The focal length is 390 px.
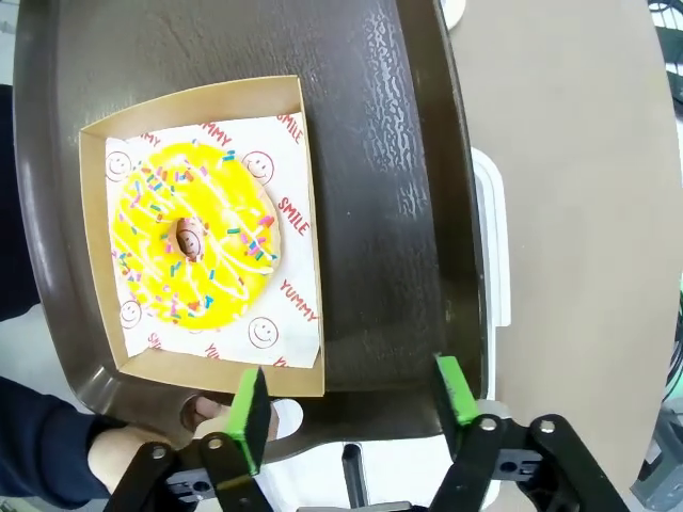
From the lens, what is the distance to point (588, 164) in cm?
33.4

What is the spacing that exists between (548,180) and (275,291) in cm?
30.2

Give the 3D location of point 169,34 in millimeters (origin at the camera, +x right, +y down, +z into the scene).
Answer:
(-100, -131, 182)

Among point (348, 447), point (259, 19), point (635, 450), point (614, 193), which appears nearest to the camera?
point (259, 19)

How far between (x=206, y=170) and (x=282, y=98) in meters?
0.049

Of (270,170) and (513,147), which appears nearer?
(270,170)

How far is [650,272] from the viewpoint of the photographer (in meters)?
0.343

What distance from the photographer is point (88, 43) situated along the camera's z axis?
0.624 feet

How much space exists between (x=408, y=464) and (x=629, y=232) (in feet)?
1.256

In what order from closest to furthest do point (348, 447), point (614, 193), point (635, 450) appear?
point (348, 447) < point (614, 193) < point (635, 450)

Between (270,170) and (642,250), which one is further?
(642,250)

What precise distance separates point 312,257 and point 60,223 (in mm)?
195

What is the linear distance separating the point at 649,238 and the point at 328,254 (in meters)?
0.384

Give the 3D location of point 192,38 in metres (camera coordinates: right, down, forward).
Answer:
(-0.083, -0.124, 0.180)

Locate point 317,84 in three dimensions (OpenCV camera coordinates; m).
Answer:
(-0.011, -0.085, 0.173)

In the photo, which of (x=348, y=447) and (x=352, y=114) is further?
(x=348, y=447)

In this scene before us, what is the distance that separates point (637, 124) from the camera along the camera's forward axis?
0.312 meters

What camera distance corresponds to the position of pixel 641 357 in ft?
1.194

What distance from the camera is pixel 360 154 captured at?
177mm

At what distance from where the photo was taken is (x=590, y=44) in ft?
0.995

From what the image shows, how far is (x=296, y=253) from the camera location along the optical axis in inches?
7.33

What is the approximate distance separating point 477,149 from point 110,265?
33.0 cm

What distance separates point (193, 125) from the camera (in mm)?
183
